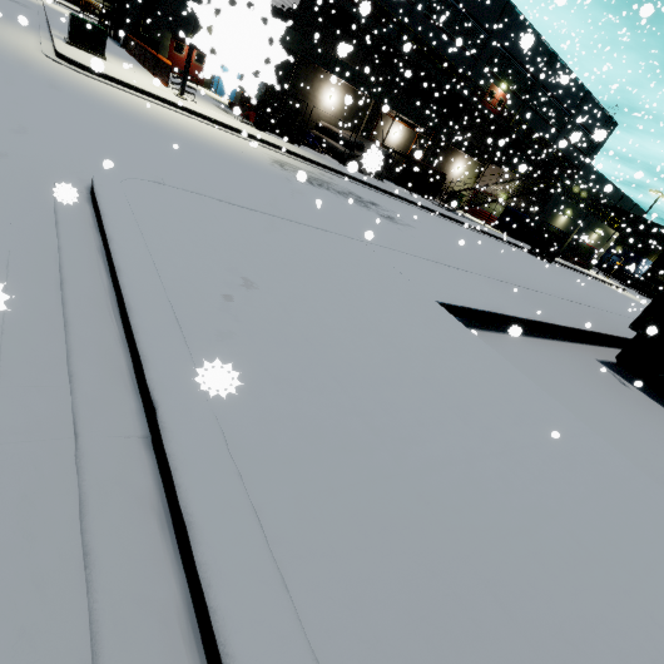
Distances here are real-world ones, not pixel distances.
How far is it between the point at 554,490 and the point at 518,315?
21.8 feet

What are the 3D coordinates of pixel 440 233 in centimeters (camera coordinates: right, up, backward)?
(507, 457, -1904)

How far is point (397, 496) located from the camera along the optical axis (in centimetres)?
270

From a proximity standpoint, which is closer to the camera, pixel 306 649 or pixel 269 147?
pixel 306 649

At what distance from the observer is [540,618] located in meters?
2.35

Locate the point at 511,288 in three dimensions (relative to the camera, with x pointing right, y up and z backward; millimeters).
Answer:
(5534, 1310, -12492)

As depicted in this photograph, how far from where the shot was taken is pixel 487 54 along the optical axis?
112 feet

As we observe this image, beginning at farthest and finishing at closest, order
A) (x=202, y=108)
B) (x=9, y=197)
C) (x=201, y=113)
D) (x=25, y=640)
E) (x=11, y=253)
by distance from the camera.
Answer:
(x=202, y=108)
(x=201, y=113)
(x=9, y=197)
(x=11, y=253)
(x=25, y=640)

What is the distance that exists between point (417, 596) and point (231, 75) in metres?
2.45

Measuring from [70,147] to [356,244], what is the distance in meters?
5.39

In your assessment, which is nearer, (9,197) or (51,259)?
(51,259)

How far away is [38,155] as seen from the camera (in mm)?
5909

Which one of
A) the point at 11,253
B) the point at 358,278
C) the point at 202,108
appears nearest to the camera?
the point at 11,253

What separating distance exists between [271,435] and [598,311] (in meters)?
18.9

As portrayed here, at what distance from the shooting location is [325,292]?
17.6 feet

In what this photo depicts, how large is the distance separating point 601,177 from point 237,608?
333ft

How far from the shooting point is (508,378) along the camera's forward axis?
5615 mm

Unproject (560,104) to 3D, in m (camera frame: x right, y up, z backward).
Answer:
(23.16, 22.96, -41.92)

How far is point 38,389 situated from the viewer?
8.28 ft

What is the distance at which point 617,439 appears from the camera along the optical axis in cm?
682

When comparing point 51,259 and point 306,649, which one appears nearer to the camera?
point 306,649

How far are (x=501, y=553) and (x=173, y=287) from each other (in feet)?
11.3

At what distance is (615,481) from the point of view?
4.31m
